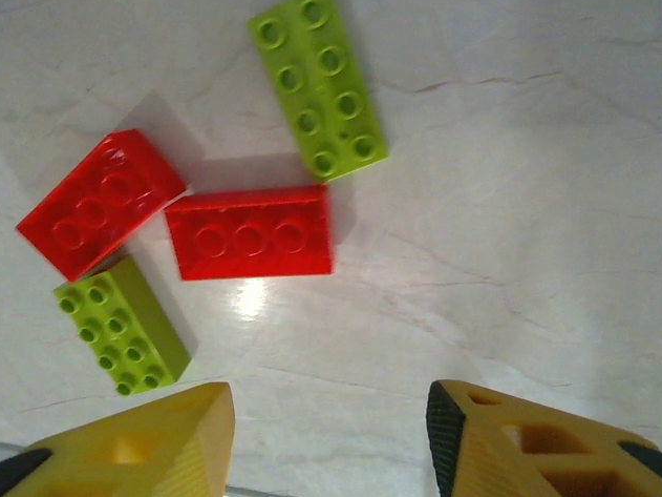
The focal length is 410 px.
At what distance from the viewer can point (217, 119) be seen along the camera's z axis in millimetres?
166

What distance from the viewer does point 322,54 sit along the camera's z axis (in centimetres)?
14.2

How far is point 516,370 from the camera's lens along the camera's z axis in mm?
198

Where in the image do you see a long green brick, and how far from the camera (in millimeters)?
(318, 84), 148 millimeters

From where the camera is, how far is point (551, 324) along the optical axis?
0.187 meters

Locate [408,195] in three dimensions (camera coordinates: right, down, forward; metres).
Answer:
(0.032, -0.022, 0.171)

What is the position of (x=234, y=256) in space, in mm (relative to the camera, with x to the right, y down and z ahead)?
(-39, 3, 164)

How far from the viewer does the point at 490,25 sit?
0.145m

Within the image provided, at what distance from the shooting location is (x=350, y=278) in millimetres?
187

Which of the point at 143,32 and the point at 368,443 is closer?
the point at 143,32

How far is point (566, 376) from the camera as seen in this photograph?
0.197 m

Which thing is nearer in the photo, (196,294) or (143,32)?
(143,32)

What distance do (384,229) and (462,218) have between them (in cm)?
3.2

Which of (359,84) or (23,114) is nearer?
(359,84)

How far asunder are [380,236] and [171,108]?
101 mm

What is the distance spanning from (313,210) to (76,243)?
0.331ft

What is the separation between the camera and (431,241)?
0.177 metres

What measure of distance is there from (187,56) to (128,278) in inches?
3.93
